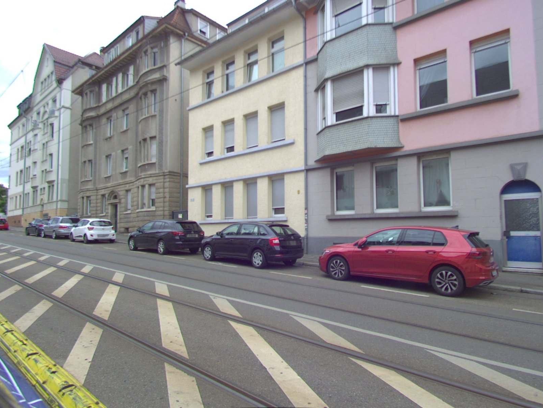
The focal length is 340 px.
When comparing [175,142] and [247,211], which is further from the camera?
[175,142]

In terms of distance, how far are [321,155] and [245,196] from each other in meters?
5.15

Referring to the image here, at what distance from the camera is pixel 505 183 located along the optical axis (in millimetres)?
9704

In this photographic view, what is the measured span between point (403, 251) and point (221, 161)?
1224 cm

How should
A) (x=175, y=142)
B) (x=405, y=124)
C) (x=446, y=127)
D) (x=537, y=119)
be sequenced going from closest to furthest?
(x=537, y=119)
(x=446, y=127)
(x=405, y=124)
(x=175, y=142)

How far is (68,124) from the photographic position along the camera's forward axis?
3653 centimetres

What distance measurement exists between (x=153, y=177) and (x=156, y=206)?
76.5 inches

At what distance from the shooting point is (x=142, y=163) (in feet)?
78.1

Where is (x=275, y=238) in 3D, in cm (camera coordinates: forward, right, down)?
(1044, 14, 103)

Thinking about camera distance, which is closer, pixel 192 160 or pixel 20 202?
pixel 192 160

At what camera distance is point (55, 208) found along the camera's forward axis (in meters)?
35.9

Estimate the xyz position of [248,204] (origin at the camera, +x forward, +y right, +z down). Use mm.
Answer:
(16809, -1103, 5)

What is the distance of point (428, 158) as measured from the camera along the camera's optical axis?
1159cm

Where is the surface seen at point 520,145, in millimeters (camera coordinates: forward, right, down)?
(9400, 6998, -1587)

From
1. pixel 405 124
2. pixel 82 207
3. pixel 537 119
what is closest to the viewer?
pixel 537 119

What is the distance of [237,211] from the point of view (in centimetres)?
1700

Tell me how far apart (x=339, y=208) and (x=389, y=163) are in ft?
8.32

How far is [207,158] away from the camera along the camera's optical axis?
61.1 ft

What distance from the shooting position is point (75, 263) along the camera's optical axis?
36.0 ft

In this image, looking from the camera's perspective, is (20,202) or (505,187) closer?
(505,187)

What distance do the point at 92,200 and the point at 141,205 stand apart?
925cm

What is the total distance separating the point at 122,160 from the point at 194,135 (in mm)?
10806

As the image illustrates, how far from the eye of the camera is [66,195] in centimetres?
3604
